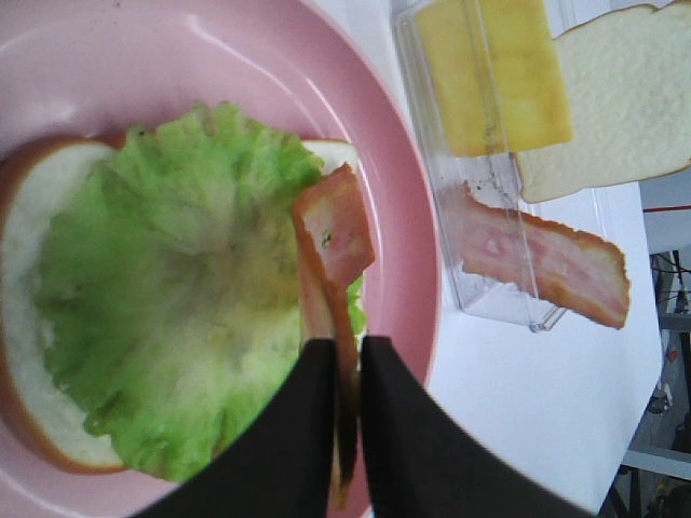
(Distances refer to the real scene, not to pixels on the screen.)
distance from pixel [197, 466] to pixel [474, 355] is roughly 21.5cm
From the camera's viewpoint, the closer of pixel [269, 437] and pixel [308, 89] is pixel [269, 437].
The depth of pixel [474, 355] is 33.3cm.
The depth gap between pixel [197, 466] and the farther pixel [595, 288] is 8.4cm.
